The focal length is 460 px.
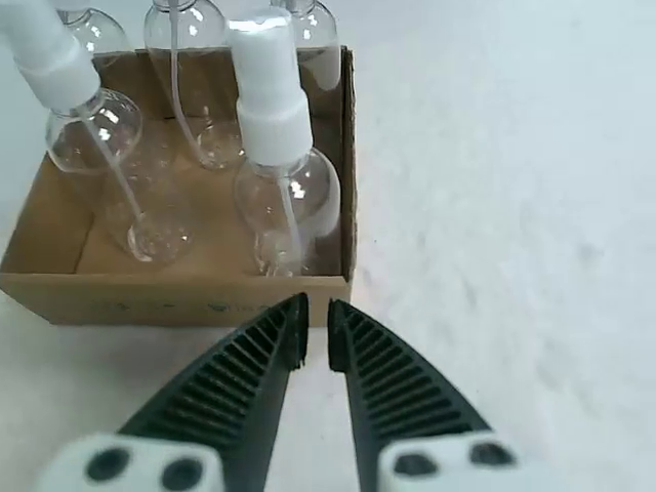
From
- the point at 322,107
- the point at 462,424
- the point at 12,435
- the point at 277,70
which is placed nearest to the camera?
the point at 462,424

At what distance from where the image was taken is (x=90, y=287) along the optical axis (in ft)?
0.681

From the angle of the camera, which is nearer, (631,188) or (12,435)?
(12,435)

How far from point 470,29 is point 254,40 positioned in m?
0.303

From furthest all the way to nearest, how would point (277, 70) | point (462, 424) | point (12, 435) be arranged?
point (12, 435)
point (277, 70)
point (462, 424)

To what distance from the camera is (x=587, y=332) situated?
25.2 cm

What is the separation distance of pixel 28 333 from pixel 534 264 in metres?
0.284

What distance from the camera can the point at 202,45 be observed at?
9.71 inches

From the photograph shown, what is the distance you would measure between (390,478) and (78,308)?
0.689 feet

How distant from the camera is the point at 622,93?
1.122 feet

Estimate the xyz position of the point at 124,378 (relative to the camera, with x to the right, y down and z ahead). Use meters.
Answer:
(-0.110, 0.068, 0.238)

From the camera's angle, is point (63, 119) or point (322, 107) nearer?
point (63, 119)

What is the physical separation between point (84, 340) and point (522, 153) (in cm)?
29.0

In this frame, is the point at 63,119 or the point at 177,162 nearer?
the point at 63,119

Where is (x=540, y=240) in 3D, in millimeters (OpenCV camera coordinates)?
(121, -4, 278)

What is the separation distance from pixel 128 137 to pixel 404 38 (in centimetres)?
25.6

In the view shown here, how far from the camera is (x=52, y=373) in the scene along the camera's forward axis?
0.775ft

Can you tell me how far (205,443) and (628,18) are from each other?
466 millimetres

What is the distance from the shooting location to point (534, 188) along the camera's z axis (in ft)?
0.977

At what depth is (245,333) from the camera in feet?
0.375

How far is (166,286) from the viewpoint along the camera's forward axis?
0.671 feet

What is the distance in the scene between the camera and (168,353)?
244mm

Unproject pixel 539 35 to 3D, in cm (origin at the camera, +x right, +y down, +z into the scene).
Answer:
(16.3, -17.2, 37.7)
